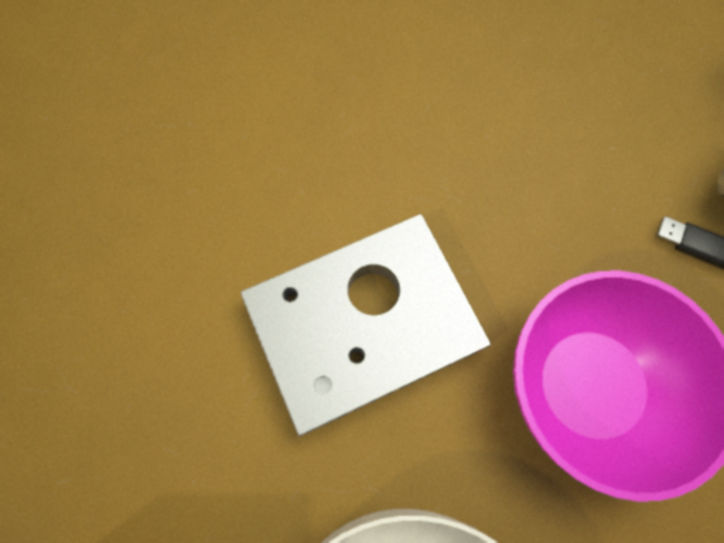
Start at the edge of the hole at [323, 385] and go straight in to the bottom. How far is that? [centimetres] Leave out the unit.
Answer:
0.4
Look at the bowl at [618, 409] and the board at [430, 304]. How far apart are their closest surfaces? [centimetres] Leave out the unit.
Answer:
1.3
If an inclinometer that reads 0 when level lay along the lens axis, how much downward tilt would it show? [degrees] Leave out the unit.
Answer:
73
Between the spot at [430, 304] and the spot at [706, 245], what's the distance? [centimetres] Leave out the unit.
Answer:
15.5
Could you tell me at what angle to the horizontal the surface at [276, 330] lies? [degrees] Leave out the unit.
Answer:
0
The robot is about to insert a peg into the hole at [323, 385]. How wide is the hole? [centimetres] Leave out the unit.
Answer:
0.9
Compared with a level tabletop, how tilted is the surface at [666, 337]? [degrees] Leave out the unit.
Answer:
56
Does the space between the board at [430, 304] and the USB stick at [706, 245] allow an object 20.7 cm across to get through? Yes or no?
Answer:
no
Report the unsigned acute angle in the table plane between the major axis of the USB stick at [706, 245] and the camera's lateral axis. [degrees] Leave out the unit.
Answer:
25
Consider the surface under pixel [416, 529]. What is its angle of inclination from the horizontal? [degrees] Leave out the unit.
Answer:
0
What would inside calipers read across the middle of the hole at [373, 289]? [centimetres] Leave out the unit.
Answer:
2.7
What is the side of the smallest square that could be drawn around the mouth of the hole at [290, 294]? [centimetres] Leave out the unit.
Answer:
0.8
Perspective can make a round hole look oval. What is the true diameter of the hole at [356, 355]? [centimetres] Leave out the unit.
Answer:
0.8
